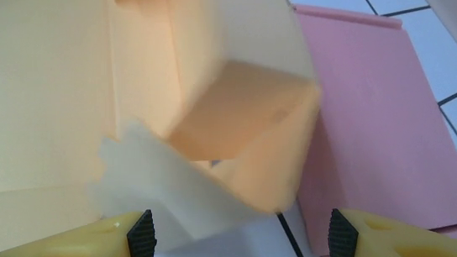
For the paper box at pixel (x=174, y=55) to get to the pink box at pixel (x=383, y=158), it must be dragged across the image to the right.
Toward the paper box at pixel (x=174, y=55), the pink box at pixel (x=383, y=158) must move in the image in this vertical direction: up.
